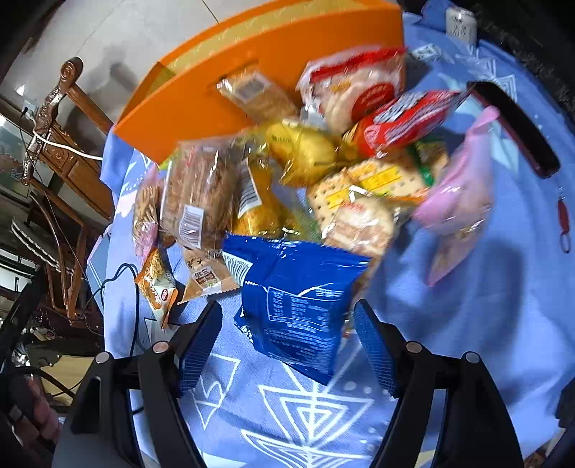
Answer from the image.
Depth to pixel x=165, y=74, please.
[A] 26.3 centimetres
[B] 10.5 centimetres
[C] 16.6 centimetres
A
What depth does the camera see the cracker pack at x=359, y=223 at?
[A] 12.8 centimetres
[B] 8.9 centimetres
A
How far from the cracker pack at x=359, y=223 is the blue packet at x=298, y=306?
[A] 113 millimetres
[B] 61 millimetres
B
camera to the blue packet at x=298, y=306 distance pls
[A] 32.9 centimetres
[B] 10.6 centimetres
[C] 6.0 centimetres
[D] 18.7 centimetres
B
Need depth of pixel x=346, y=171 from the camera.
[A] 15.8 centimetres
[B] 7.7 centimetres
A
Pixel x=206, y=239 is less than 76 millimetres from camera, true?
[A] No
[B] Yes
A
